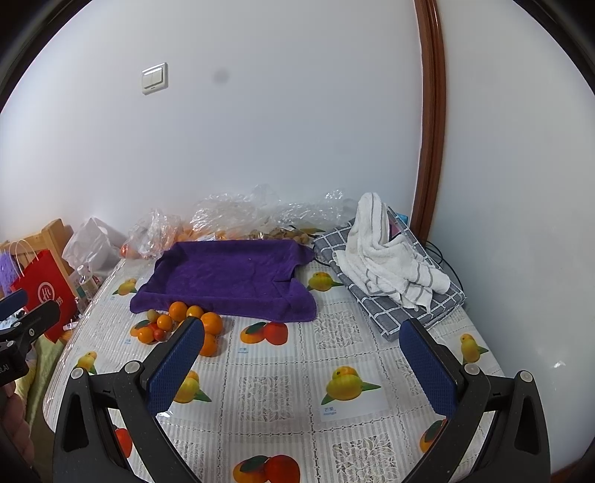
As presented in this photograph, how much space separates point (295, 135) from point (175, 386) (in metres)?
0.604

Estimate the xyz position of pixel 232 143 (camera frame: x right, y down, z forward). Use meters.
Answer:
(-0.186, -0.297, 0.548)

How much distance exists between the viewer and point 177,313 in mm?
371

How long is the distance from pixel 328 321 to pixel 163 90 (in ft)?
2.392

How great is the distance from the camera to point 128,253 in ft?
1.781

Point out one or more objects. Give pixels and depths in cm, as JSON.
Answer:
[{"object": "table", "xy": [371, 415], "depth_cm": 24.2}, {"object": "folded grey checked cloth", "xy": [371, 301], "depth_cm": 39.6}, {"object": "white striped towel", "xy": [386, 256], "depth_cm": 40.6}]

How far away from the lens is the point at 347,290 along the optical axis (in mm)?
462

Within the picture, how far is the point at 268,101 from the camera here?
1.619ft

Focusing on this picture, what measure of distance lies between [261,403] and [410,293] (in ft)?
1.013

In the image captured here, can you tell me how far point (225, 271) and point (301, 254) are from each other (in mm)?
185

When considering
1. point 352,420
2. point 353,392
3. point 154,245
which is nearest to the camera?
point 352,420

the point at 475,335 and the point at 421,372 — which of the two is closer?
the point at 421,372

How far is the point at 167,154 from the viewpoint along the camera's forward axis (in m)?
0.541

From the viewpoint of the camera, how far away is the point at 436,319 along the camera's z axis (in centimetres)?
36.6

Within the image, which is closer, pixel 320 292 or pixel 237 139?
pixel 320 292

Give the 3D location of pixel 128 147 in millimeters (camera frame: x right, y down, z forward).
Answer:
(-545, -333, 506)

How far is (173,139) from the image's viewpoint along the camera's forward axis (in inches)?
20.49

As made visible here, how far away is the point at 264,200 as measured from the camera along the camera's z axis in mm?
573
